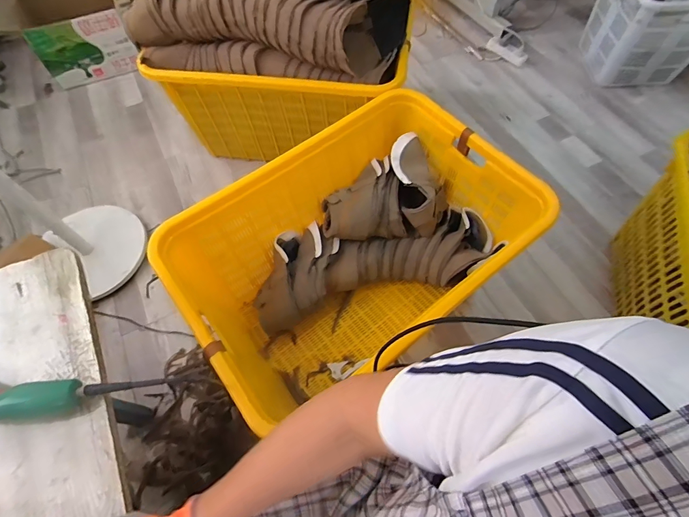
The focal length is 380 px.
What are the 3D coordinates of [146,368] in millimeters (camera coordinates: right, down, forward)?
(-551, 305, 1068)

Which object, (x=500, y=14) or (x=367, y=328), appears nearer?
(x=367, y=328)

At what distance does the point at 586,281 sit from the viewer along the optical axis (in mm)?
1102

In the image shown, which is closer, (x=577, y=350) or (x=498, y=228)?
(x=577, y=350)

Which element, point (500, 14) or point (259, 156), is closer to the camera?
point (259, 156)

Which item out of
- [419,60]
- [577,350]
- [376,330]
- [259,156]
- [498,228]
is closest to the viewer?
[577,350]

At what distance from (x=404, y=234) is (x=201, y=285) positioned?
0.540 m

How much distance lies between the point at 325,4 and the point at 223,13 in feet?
0.893

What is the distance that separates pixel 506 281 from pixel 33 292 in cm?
109.8

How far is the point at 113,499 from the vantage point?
0.450 metres

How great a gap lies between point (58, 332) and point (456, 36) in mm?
1952

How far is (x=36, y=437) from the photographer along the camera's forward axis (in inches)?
19.10

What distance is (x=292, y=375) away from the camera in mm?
1013

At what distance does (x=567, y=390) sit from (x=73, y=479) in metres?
0.556

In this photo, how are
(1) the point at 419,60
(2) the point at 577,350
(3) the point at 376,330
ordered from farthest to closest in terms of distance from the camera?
(1) the point at 419,60 → (3) the point at 376,330 → (2) the point at 577,350

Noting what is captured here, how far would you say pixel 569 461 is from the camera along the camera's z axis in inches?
6.78

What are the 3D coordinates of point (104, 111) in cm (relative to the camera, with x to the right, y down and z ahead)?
(-102.6, -63.3, 162.5)

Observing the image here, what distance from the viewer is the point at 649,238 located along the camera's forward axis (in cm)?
93.4

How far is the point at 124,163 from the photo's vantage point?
148.5cm

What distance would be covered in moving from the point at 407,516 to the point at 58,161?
1.783m

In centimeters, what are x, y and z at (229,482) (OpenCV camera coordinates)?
(-11.7, 22.8, 39.0)

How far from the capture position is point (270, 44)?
988 mm

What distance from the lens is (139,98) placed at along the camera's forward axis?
5.412 feet
